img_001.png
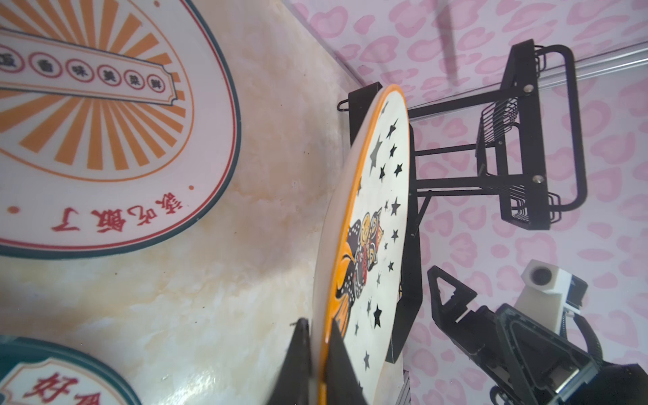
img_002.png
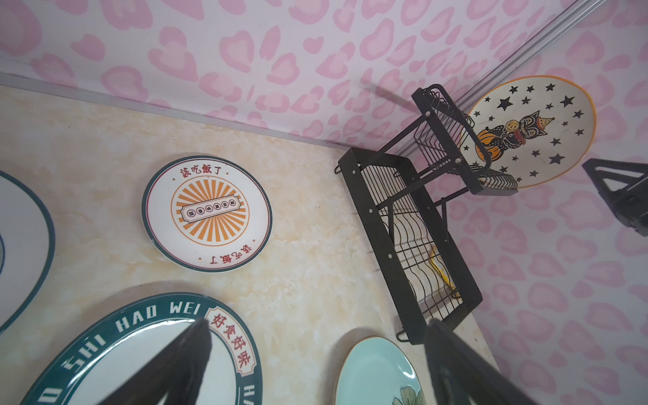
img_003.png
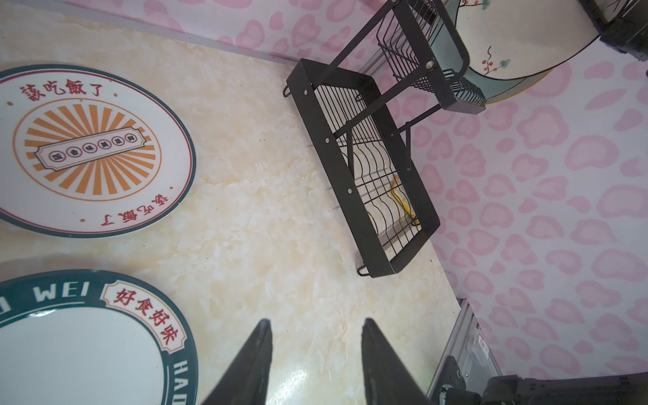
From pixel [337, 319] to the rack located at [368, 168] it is 336 mm.
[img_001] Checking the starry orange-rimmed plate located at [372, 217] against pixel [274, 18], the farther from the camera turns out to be pixel [274, 18].
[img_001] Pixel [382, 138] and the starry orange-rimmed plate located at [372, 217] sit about 51 mm from each other.
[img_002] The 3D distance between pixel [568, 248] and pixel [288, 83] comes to 744 mm.
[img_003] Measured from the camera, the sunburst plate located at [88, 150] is 237 mm away.
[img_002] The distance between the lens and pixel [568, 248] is 542 mm.
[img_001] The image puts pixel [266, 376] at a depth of 232 mm.
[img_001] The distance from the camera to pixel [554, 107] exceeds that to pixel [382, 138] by 384 mm.
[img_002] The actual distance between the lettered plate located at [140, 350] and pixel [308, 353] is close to 211 mm.
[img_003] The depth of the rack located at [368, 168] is 562 mm.
